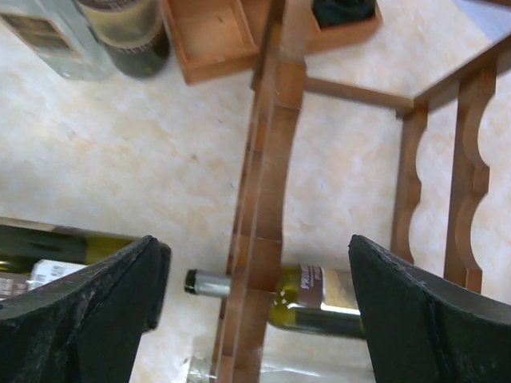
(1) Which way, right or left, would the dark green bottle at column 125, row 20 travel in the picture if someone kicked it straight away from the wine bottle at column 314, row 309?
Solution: Left
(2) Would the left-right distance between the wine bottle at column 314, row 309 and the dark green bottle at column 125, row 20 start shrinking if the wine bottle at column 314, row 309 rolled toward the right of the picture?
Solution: No
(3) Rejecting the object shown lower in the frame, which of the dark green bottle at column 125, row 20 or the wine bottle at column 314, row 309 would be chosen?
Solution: The dark green bottle
